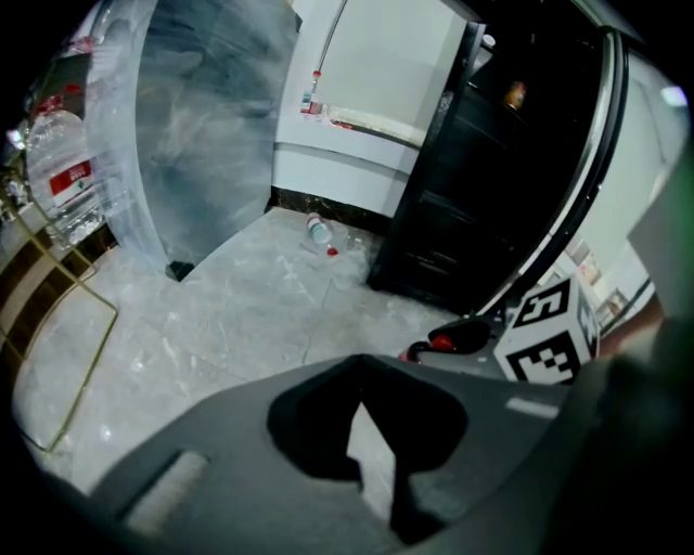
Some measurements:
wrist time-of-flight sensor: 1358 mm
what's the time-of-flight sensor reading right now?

it reads 1358 mm

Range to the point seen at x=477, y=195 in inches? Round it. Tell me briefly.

Maybe 19 inches.

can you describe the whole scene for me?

it's a wide fisheye view of an indoor space with a pale, shiny marble-look floor and white walls. a tall black cabinet or fridge-like unit stands on the right, a greyish panel with clear plastic is on the left, and a plastic bottle lies on the floor near the back wall. dark gripper parts fill the bottom, with a black and white marker cube off to the right.

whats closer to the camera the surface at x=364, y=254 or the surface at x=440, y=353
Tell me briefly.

Going with the surface at x=440, y=353.

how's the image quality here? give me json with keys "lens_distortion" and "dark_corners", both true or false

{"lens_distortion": true, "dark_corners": true}

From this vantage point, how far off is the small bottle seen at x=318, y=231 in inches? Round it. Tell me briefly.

Around 22 inches.

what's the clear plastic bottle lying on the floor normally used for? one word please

drinking

